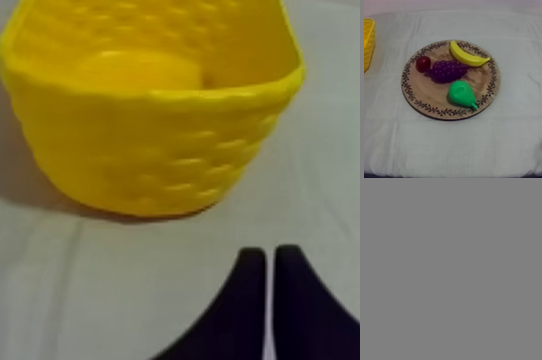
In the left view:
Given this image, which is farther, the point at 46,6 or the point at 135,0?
the point at 135,0

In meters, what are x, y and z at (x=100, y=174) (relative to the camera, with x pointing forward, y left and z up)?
(0.329, 0.050, 0.003)

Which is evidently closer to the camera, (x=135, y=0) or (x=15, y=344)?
(x=15, y=344)

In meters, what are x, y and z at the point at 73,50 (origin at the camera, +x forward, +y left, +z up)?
(0.469, 0.098, 0.116)

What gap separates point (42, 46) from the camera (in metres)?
0.403

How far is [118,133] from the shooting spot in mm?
297

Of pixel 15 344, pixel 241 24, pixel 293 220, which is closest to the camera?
pixel 15 344

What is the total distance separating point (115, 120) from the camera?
0.290m

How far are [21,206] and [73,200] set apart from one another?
1.49 inches

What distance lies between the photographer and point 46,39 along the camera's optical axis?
413 millimetres

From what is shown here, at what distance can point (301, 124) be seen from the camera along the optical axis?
462 millimetres

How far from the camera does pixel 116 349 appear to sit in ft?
0.969

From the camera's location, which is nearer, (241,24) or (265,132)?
(265,132)

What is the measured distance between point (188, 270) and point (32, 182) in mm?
132

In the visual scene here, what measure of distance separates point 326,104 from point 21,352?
0.351 metres

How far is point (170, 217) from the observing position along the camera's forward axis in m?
0.371

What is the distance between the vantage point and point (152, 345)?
30.0cm

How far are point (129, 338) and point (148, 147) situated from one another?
0.112 m

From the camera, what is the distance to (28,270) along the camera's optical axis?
32.6 centimetres

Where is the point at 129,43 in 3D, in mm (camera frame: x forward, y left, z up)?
(498, 50, 129)

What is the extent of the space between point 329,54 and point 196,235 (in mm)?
303

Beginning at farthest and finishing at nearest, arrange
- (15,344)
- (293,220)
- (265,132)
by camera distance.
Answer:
1. (293,220)
2. (265,132)
3. (15,344)

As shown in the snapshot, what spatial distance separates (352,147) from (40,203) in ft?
0.871
